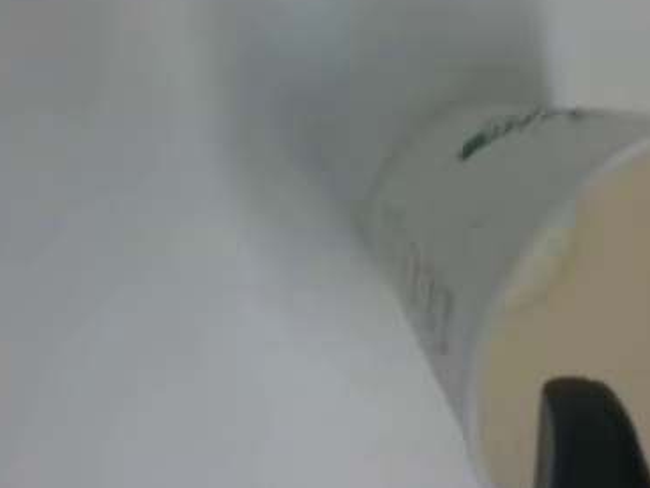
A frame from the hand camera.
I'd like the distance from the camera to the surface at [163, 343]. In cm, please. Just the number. 30.1
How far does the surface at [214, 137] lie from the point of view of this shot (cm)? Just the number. 28.8
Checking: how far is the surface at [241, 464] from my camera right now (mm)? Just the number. 317
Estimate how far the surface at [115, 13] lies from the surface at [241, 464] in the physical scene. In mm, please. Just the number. 132
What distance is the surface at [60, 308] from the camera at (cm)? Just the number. 29.2
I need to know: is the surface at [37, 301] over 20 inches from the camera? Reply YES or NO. NO
